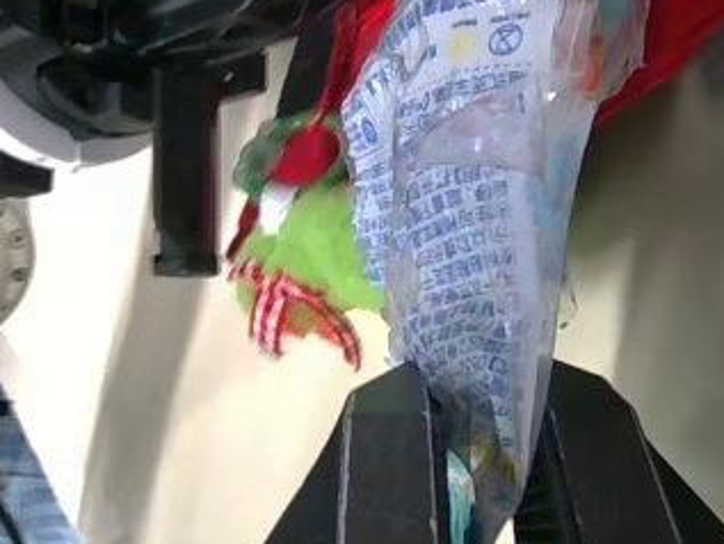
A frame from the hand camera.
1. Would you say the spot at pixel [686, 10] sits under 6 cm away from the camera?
no
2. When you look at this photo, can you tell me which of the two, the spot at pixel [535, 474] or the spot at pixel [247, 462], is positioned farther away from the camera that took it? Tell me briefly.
It's the spot at pixel [247, 462].
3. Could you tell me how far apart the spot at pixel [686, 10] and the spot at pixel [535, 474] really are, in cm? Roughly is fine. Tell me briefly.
Close to 9 cm.
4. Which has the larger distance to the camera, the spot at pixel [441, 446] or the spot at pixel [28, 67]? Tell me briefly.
Looks like the spot at pixel [28, 67].
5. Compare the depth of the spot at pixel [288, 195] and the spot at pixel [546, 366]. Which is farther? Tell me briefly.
the spot at pixel [288, 195]
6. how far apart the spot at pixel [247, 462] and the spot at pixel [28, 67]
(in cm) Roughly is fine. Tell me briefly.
approx 13 cm
